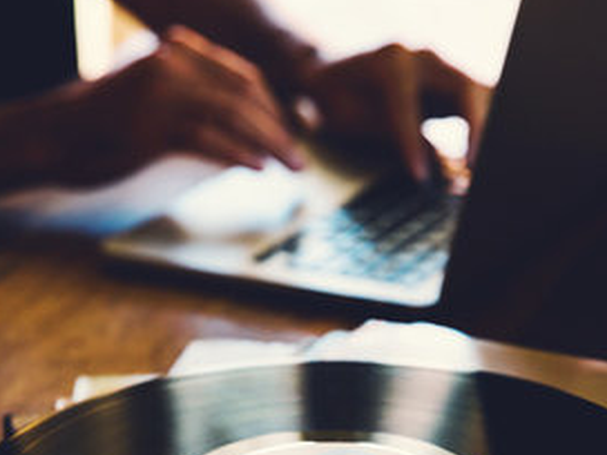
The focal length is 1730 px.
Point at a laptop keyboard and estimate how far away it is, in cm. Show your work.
Location: (378, 235)
Opposite edges: (259, 259), (456, 217)
Size in the image = √((456 - 259)² + (259 - 217)²) = 201 px
Real size ≈ 11.9 cm
Depth = focal length · real size / size in the image = 1730 · 11.9 / 201 = 102.4 cm
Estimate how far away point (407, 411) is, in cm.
77.2
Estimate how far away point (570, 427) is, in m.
0.755
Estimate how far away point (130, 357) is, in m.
0.908
